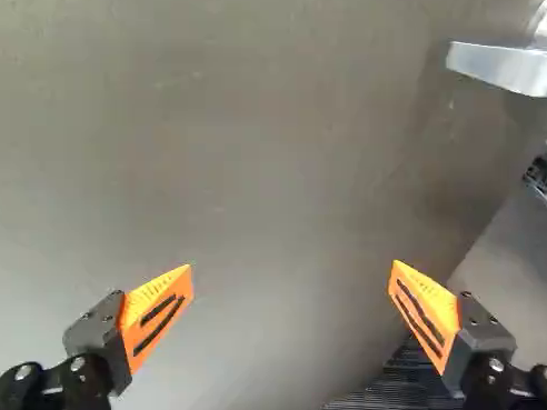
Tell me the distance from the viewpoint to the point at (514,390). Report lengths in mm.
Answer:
93 mm
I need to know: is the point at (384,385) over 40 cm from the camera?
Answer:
yep
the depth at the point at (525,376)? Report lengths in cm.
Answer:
9.9 cm
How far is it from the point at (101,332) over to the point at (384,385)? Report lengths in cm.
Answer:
106.2 cm
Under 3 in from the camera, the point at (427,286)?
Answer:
nope
